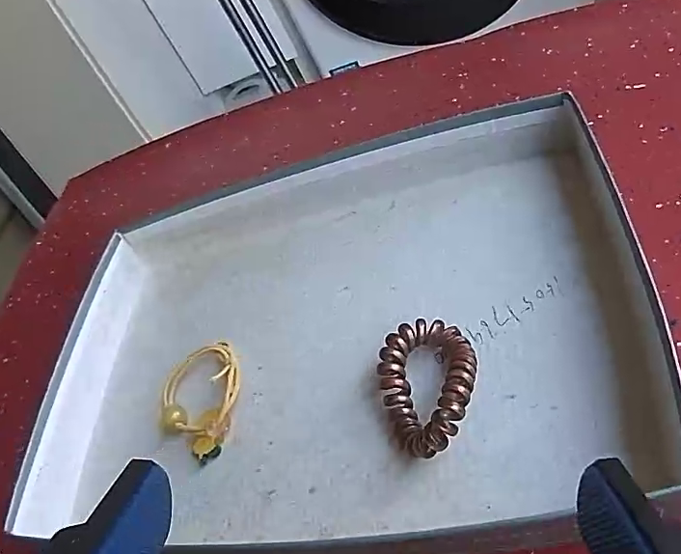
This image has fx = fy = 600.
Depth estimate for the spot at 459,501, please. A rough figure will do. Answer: 20 cm from the camera.
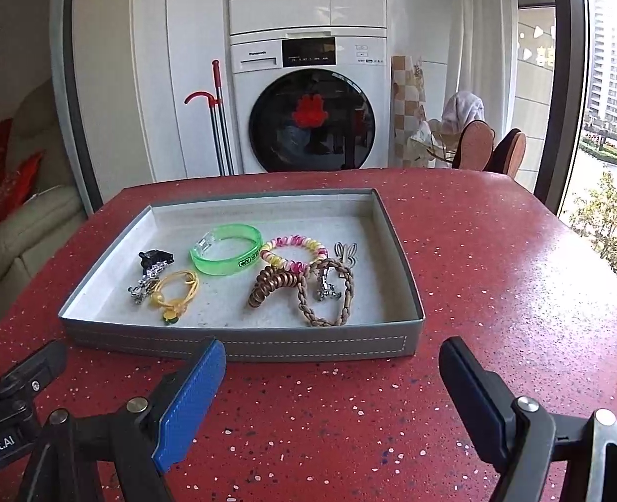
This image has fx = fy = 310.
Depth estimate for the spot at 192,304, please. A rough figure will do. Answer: 25 cm from the camera.
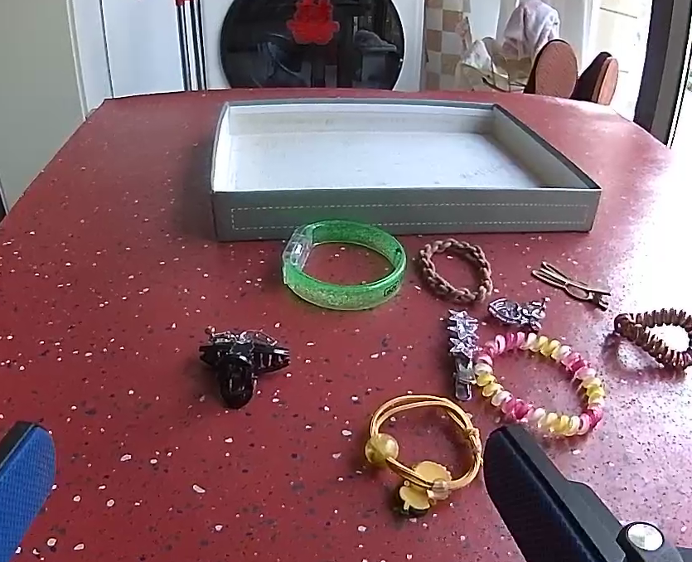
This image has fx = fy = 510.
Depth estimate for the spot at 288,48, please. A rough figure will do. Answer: 124 cm from the camera.
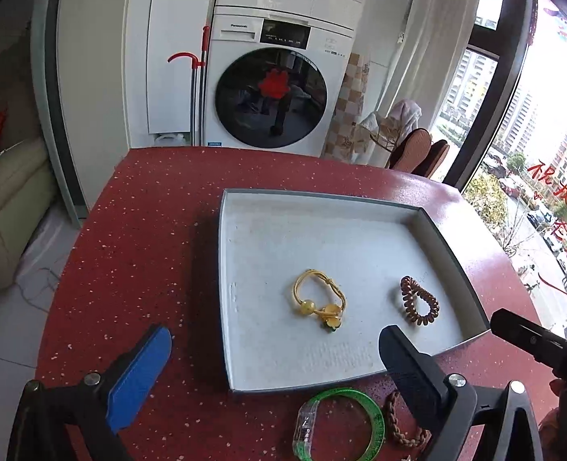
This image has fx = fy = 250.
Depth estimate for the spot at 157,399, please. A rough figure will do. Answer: 14 cm from the camera.
